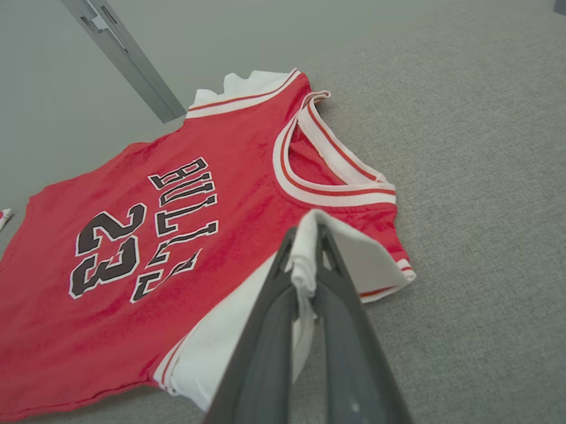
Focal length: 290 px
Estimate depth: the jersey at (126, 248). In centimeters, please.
27.7cm

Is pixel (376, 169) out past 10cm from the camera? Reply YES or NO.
YES

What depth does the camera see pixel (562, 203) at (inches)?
6.6in

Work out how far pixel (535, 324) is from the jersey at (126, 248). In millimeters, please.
311mm

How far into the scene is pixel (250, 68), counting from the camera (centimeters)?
68.8cm

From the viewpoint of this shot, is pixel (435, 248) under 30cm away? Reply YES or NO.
YES

